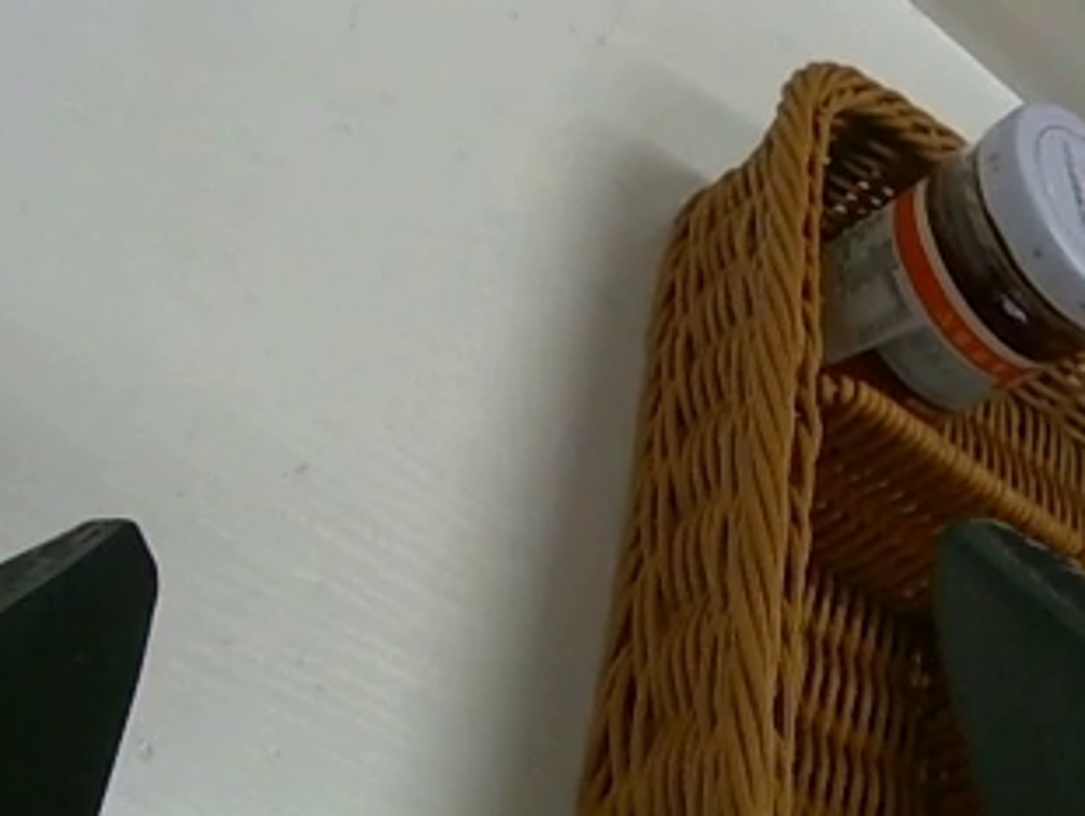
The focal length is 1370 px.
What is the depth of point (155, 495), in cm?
26.3
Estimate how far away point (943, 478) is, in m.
0.326
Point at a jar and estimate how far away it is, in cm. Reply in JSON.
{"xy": [1020, 257], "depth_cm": 32.5}
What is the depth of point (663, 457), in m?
0.333
